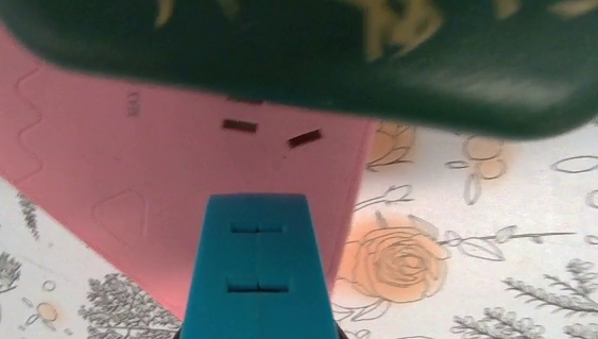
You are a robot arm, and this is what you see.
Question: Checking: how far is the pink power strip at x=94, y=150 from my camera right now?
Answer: From the viewpoint of this photo, the pink power strip at x=94, y=150 is 10.1 centimetres away.

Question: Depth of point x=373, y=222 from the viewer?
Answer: Point x=373, y=222 has a depth from the camera of 13.8 centimetres.

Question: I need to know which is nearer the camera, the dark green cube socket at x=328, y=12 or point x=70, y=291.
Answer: Between the dark green cube socket at x=328, y=12 and point x=70, y=291, the lens is nearest to the dark green cube socket at x=328, y=12.

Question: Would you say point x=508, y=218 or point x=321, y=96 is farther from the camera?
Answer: Between point x=321, y=96 and point x=508, y=218, the one that lies farther from the camera is point x=508, y=218.

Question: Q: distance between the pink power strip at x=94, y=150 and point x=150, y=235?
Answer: As the crow flies, the pink power strip at x=94, y=150 to point x=150, y=235 is 2.5 centimetres.

